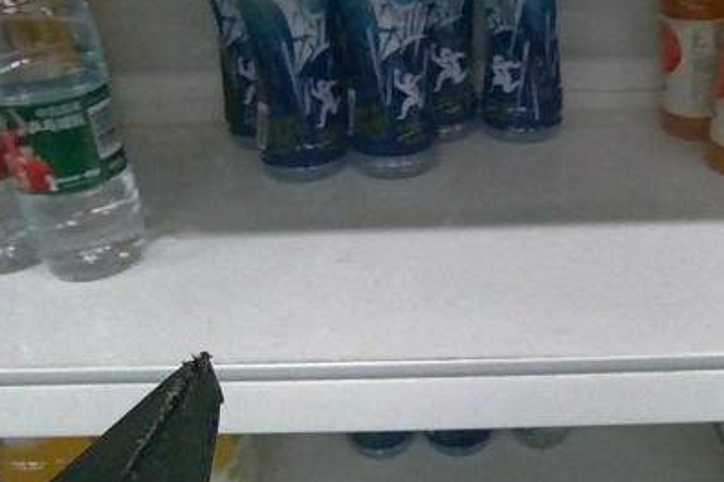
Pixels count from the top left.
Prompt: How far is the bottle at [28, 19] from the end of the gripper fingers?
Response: 37.7cm

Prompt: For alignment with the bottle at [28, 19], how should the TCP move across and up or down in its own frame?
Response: left: 22.2cm; down: 2.9cm

